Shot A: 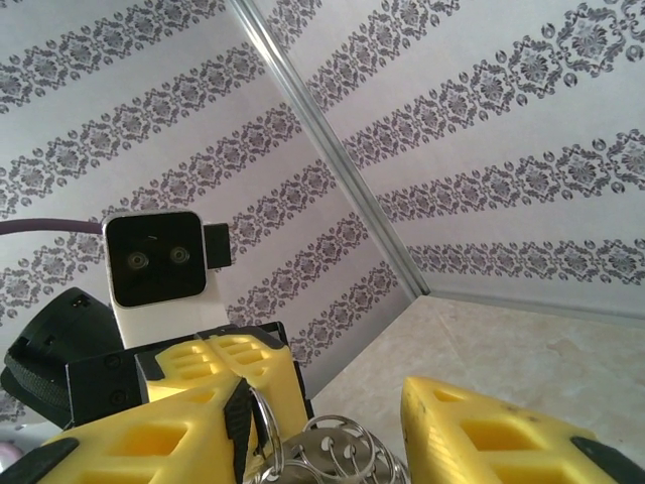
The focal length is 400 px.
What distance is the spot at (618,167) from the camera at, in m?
0.43

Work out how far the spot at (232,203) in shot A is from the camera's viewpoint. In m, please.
0.77

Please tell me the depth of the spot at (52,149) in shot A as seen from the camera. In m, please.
0.65

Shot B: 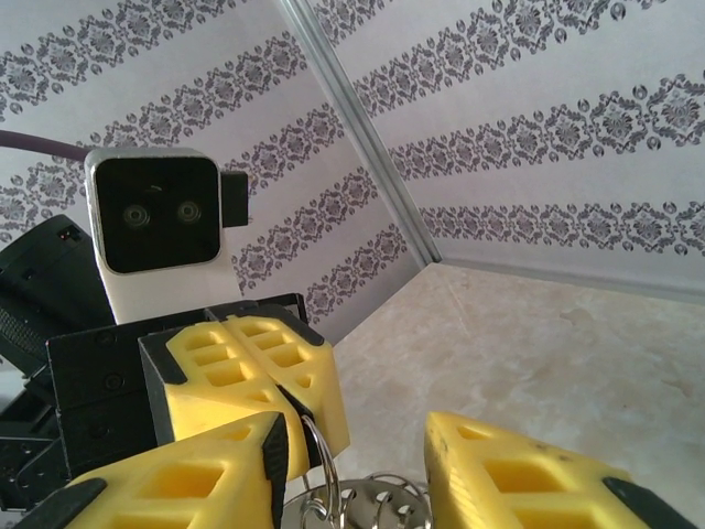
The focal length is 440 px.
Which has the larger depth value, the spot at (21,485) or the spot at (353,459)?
spot at (353,459)

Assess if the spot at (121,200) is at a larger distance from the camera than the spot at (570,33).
No

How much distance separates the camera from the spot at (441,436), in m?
0.08

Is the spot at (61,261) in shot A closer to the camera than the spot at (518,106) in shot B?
No

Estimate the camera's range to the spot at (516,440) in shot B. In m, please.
0.08

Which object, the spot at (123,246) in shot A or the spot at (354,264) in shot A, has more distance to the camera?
spot at (354,264) in shot A

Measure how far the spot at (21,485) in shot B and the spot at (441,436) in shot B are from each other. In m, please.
0.25

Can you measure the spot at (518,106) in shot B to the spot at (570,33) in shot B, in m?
0.11

